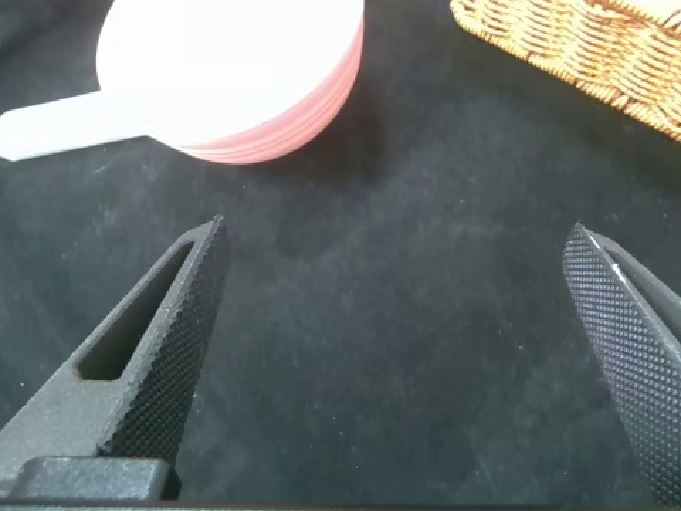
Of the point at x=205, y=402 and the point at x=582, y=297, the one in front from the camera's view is the point at x=582, y=297.
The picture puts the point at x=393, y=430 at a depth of 22.6 cm.
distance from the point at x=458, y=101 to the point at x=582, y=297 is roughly 19.7 cm
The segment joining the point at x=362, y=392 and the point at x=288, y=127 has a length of 13.8 cm.
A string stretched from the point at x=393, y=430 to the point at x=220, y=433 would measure 9.3 cm.
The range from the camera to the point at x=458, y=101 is 27.7 cm.
